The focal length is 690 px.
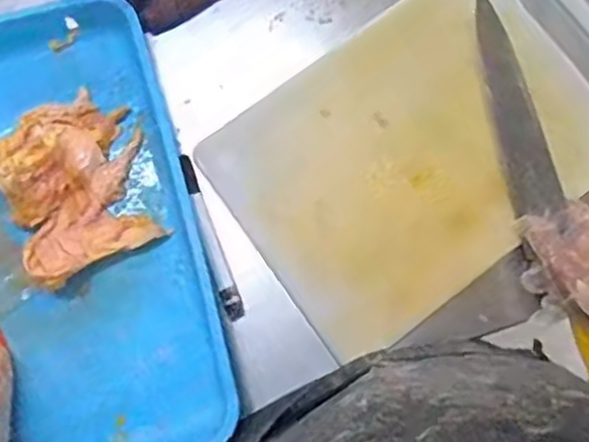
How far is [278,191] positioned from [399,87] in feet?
0.510

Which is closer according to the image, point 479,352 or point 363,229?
point 479,352

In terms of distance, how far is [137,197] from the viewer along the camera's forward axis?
627 mm

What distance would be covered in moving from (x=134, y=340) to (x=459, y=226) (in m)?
0.308

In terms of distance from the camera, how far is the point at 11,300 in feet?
2.003

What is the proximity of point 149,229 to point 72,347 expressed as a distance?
0.123 meters

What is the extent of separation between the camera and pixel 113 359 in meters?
0.618

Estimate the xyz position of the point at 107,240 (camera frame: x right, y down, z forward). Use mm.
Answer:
(-163, 16, 609)

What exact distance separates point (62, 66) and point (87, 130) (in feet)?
0.263

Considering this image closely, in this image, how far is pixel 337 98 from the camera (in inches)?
25.62

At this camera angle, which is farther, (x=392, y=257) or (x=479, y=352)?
(x=392, y=257)

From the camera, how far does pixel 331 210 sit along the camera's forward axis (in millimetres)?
635

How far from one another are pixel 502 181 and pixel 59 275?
1.317 ft

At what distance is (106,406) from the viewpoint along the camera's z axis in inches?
24.08

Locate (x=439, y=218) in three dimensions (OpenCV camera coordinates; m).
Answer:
(0.133, -0.003, 0.640)

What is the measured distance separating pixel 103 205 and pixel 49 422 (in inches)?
7.39

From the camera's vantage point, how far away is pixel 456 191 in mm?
643

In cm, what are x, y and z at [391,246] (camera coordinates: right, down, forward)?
(8.8, 2.2, 63.5)

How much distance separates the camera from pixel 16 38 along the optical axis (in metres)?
0.624

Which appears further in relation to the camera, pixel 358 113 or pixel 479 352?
pixel 358 113

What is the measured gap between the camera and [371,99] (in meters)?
0.655
